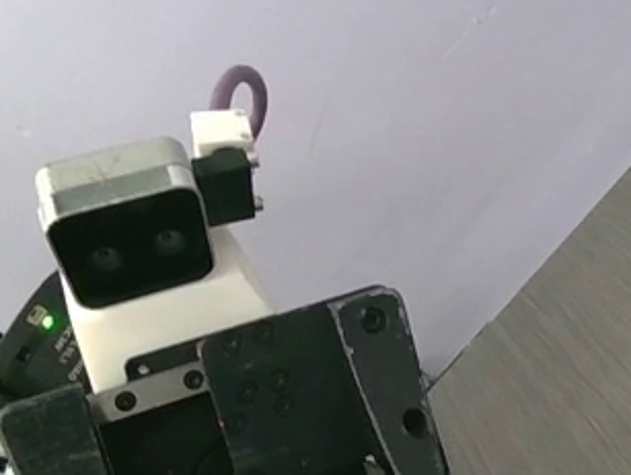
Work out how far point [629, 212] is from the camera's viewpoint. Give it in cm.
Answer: 51.7 centimetres
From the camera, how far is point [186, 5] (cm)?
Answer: 57.1 centimetres
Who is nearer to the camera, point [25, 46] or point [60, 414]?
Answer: point [60, 414]
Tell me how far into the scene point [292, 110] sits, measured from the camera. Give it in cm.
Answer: 60.6 centimetres
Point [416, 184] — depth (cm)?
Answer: 64.5 centimetres
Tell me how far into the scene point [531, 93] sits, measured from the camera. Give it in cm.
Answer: 61.9 centimetres
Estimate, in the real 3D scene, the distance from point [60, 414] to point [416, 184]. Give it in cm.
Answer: 47.4 centimetres
